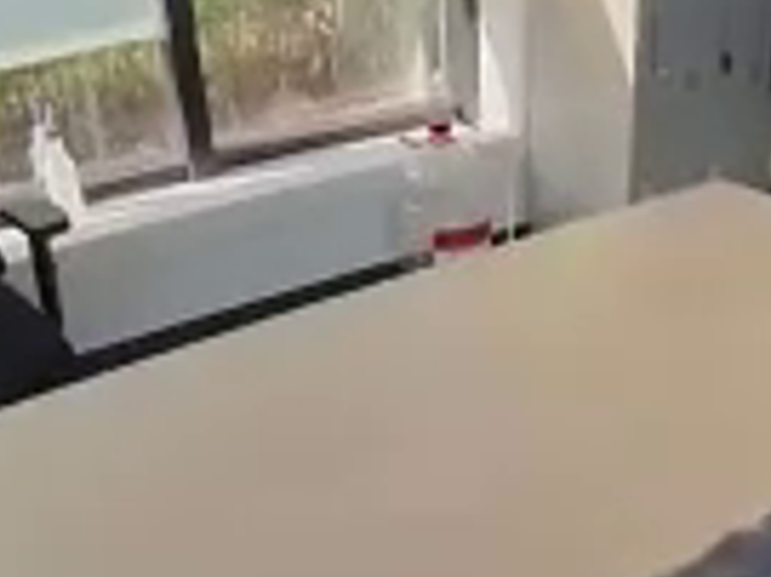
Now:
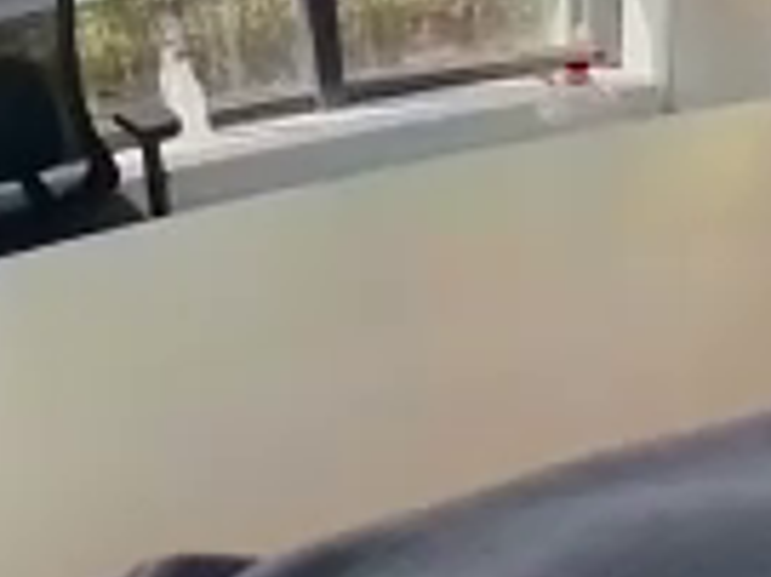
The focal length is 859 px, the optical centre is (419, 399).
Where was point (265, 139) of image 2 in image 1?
[140, 214]
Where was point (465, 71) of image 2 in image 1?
[330, 133]
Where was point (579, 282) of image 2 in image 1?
[497, 430]
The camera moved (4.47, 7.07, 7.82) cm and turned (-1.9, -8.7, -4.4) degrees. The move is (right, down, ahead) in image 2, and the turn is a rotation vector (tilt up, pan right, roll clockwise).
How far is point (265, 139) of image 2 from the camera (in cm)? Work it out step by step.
Match in image 1: (140, 214)
Lens distortion: too large to triangulate
Depth by eye ≈ 209.8 cm
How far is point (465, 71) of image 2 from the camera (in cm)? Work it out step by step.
Match in image 1: (330, 133)
Lens distortion: too large to triangulate
Depth by eye ≈ 242.6 cm
